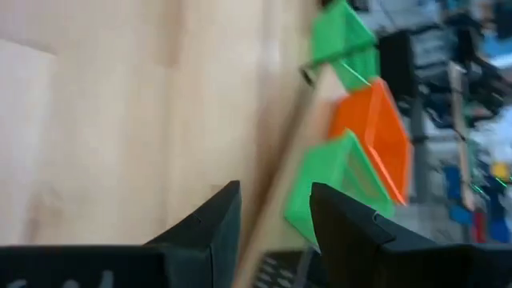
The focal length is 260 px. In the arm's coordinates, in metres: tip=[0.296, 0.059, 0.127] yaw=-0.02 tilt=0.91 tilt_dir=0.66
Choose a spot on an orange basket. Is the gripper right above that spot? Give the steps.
Orange basket: pixel (366, 114)
Where the gripper would land: (139, 187)
Offset right in the picture ~ 0.226 m
Offset up in the picture ~ 0.088 m
Picture right, in the arm's axes = (cos(yaw), sin(yaw)) = (cos(-0.02), sin(-0.02)) = (1.000, -0.020)
Picture up, in the arm's axes = (-sin(yaw), cos(yaw)) = (0.020, 1.000)
Move = offset right * picture right + offset up * picture up = 0.226 * (1.000, -0.020) + 0.088 * (0.020, 1.000) = (0.228, 0.083) m
Goal = tip + move = (0.296, 0.059) + (0.228, 0.083) = (0.524, 0.142) m
Distance to move = sqrt(0.228**2 + 0.083**2) = 0.243 m
Lined up (within 0.02 m)? 0.243 >= 0.02, so no
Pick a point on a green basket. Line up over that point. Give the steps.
Green basket: pixel (337, 166)
Where the gripper would land: (139, 187)
Offset right in the picture ~ 0.149 m
Offset up in the picture ~ 0.021 m
Picture right, in the arm's axes = (cos(yaw), sin(yaw)) = (cos(-0.02), sin(-0.02)) = (1.000, -0.020)
Picture up, in the arm's axes = (-sin(yaw), cos(yaw)) = (0.020, 1.000)
Move = offset right * picture right + offset up * picture up = 0.149 * (1.000, -0.020) + 0.021 * (0.020, 1.000) = (0.149, 0.018) m
Goal = tip + move = (0.296, 0.059) + (0.149, 0.018) = (0.445, 0.077) m
Distance to move = sqrt(0.149**2 + 0.018**2) = 0.150 m
Lined up already (within 0.02 m)? 0.150 >= 0.02, so no
